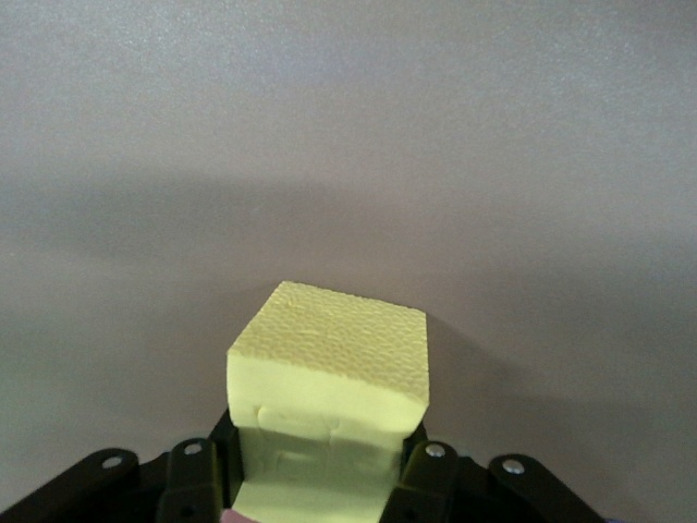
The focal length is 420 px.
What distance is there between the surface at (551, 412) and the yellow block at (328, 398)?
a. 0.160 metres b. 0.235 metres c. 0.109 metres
c.
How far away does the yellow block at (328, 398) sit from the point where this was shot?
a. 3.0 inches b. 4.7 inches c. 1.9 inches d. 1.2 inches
b.
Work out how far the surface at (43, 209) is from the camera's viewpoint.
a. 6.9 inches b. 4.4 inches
a.
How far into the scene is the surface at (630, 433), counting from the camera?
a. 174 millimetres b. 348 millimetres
a.
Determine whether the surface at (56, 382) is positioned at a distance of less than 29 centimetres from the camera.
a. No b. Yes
b.
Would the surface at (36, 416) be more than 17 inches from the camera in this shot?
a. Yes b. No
b.
